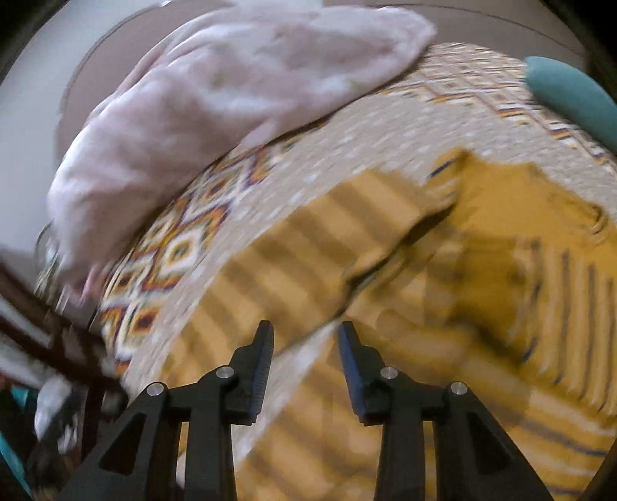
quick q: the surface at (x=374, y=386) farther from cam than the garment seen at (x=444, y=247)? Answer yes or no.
No.

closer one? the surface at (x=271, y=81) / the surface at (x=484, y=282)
The surface at (x=484, y=282).

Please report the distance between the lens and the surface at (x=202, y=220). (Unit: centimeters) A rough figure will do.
32 cm.

